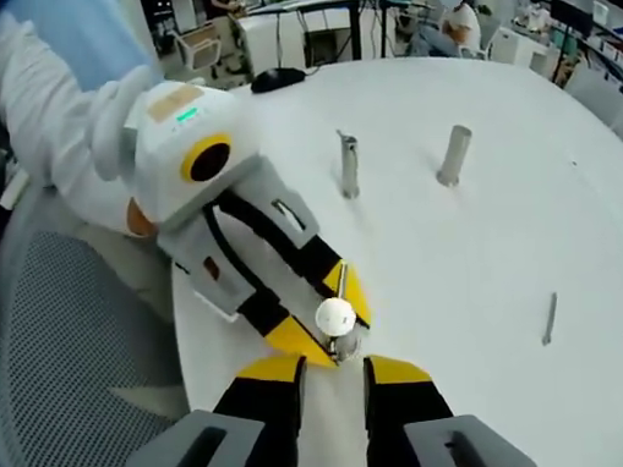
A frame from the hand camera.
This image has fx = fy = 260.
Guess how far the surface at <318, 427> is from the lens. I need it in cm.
13.4 cm.
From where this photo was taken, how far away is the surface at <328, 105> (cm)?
37.1 cm.
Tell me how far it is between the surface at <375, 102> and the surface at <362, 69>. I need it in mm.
184 mm.
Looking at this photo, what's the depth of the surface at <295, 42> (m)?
1.496 m.
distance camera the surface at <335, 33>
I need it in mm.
1827 mm.
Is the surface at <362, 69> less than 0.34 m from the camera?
No.
